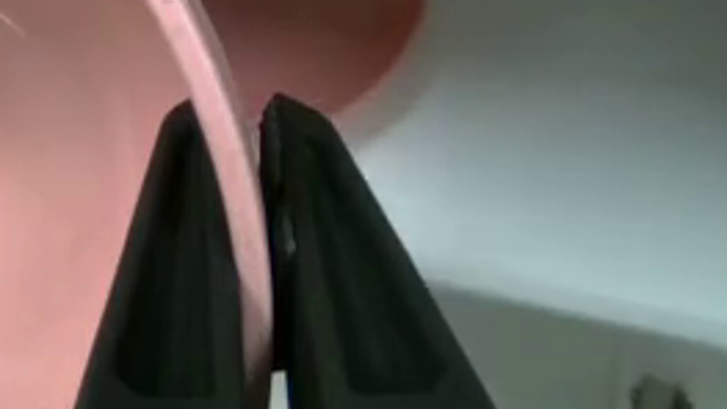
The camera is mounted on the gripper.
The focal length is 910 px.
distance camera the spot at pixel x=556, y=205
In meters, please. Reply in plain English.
Along the camera's viewing axis, the spot at pixel x=556, y=205 is 0.294 m out.
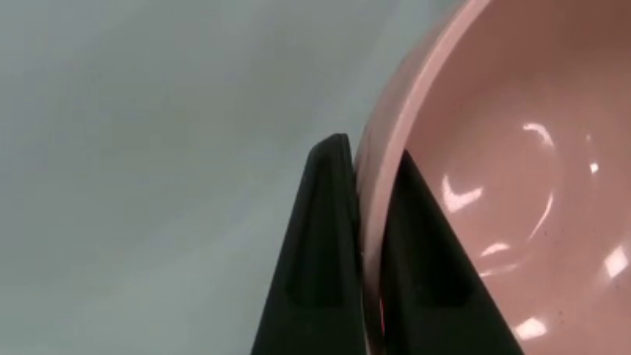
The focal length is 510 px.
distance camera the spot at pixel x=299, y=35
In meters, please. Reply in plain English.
Along the camera's viewing axis, the spot at pixel x=299, y=35 is 0.226 m out.
